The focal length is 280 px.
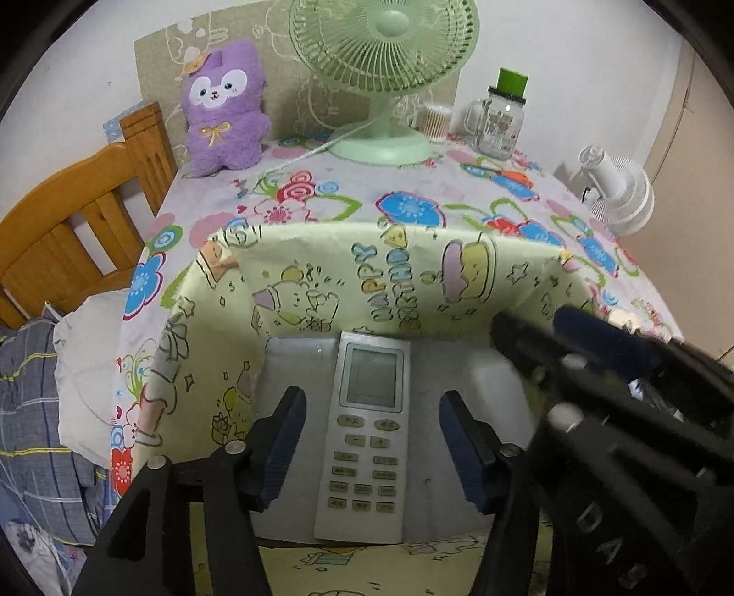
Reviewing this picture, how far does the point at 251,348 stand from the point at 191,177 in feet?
1.232

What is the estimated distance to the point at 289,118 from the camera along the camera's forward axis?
1.288 ft

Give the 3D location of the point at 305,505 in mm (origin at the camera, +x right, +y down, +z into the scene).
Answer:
(-35, 102, 127)

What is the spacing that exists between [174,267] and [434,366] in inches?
10.14

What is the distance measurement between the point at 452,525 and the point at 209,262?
7.45 inches

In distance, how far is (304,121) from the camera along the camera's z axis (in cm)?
40.8

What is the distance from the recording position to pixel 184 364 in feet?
0.293

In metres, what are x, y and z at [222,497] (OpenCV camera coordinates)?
(-0.037, 0.045, 0.054)

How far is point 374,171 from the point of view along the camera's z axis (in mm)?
347

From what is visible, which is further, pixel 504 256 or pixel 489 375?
pixel 489 375

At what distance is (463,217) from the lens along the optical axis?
298 mm

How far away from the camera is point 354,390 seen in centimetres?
15.1

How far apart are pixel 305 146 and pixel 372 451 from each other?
44.9 cm

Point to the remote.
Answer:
[365, 440]

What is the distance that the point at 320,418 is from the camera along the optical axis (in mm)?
159

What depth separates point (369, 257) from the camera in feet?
0.426

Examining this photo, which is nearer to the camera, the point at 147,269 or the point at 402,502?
the point at 402,502

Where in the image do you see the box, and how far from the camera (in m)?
[321, 284], 0.143 m

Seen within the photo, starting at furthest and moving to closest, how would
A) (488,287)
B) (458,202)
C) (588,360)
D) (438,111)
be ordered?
(438,111) → (458,202) → (488,287) → (588,360)
